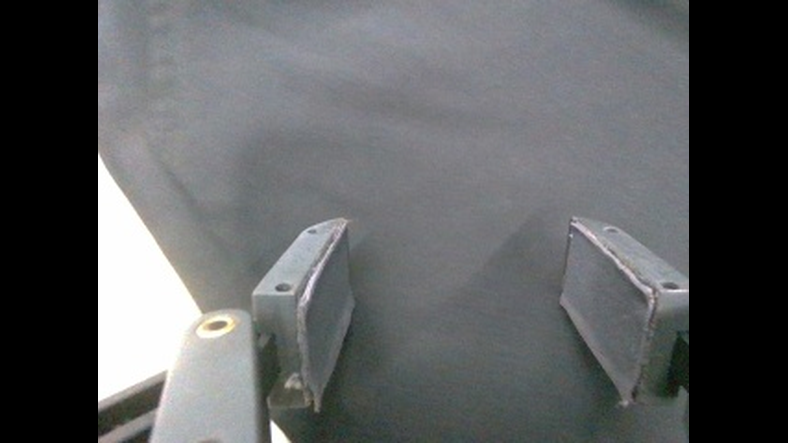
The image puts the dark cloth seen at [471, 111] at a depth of 14 cm.
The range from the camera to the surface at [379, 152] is 13 cm.
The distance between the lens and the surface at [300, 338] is 7 cm.
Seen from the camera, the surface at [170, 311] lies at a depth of 11 cm.
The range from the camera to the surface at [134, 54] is 16 cm.
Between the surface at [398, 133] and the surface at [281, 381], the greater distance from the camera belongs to the surface at [398, 133].
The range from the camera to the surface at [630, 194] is 12 cm.
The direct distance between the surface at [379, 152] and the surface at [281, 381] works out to 8 cm.
